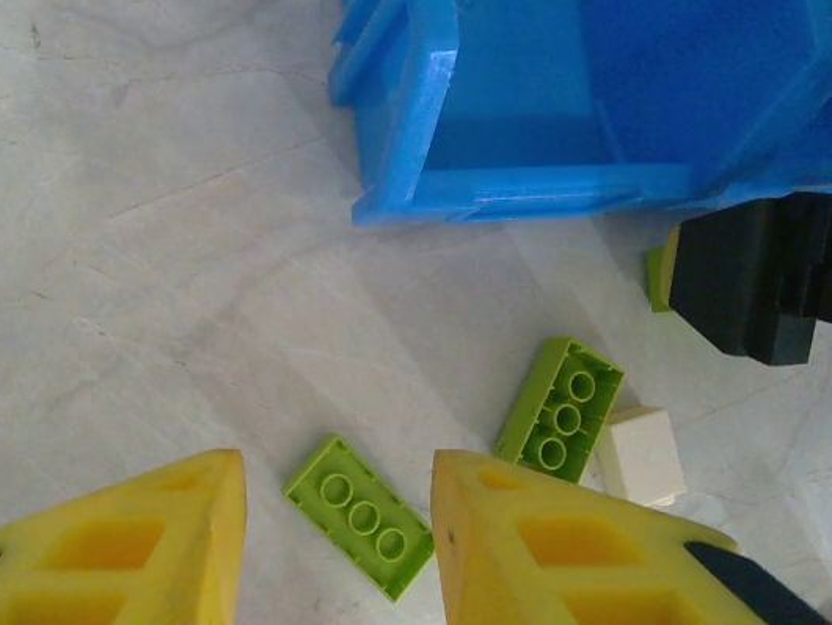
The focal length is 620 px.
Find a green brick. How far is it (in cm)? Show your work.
Location: (379, 531)
Opposite edges: (308, 463), (418, 571)
Size in the image = sqrt((418 - 308)^2 + (571 - 463)^2) = 154 px
Physical size: about 6.3 cm
Depth = focal length * physical size / size in the image = 620 * 6.3 / 154 = 25.4 cm
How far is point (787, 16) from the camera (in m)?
0.216
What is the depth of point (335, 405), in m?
0.261
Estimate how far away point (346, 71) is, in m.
0.248
